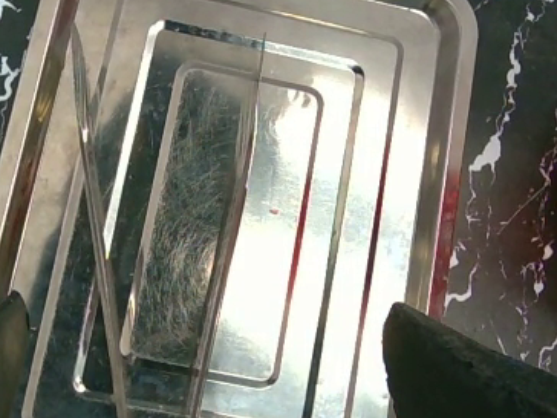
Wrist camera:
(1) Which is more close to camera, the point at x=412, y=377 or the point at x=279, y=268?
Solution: the point at x=412, y=377
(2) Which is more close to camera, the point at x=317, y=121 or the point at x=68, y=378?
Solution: the point at x=68, y=378
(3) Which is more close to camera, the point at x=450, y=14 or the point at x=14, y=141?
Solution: the point at x=14, y=141
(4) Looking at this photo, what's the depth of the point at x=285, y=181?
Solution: approximately 13.9 in
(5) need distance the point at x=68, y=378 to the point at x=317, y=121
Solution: approximately 8.1 in
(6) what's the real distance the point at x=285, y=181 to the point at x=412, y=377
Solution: approximately 9.1 in
